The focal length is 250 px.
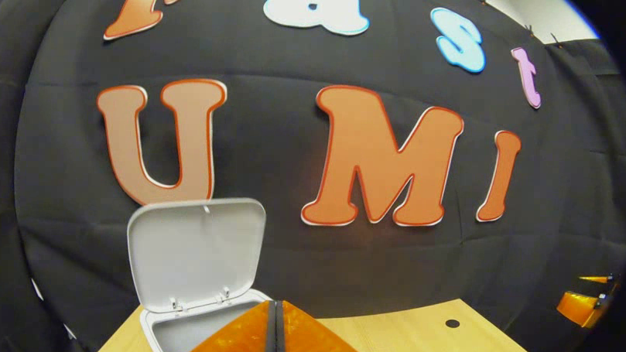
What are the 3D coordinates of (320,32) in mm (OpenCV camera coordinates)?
(33, -385, 498)

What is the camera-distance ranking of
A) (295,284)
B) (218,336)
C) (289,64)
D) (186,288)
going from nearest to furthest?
(218,336) < (186,288) < (289,64) < (295,284)

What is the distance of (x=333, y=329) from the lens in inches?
25.37

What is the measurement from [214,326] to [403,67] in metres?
0.785

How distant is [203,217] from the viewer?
32.8 centimetres

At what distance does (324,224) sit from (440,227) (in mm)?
348

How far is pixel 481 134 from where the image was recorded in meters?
0.593

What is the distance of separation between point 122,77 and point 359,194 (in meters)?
0.657

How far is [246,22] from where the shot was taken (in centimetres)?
46.6

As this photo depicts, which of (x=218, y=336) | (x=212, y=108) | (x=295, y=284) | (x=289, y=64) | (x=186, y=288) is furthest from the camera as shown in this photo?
(x=295, y=284)

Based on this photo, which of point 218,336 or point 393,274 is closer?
point 218,336

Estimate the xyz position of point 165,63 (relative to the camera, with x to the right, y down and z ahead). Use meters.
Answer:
(-0.325, -0.305, 0.442)

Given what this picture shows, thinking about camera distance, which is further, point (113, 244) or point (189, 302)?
point (113, 244)

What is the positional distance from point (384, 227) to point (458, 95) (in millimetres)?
454

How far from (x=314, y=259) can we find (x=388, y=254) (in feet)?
0.676

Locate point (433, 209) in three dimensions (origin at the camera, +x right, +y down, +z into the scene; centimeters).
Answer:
(32.4, 9.5, 59.8)

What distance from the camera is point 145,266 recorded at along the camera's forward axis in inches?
10.49

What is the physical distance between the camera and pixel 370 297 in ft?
2.191

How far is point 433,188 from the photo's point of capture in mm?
586

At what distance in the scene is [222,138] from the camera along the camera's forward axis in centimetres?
49.0

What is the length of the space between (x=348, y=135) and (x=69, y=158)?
70.6 centimetres

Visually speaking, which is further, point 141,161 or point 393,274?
point 393,274

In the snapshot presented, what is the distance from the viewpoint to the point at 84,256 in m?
0.442
